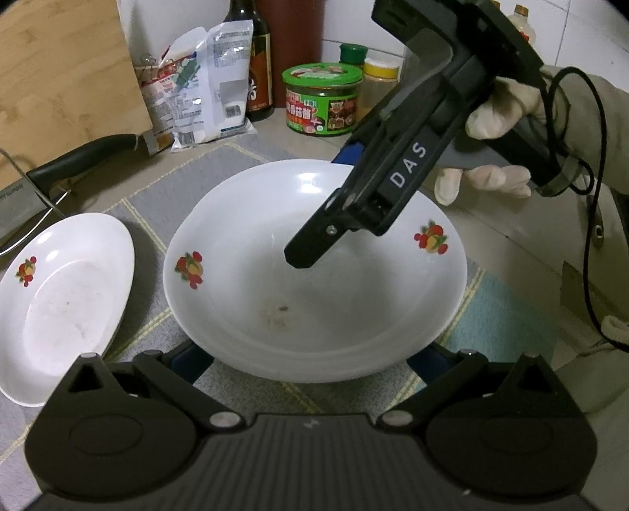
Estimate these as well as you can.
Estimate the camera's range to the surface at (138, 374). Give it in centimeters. 8.0 cm, roughly.
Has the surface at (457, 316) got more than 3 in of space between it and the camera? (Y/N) Y.
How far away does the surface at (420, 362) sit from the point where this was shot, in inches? 4.6 in, roughly.
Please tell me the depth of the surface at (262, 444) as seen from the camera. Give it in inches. Around 2.0 in.
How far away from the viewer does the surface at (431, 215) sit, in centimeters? The surface at (431, 215) sits about 16.8 cm away.
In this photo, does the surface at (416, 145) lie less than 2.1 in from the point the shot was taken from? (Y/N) N.
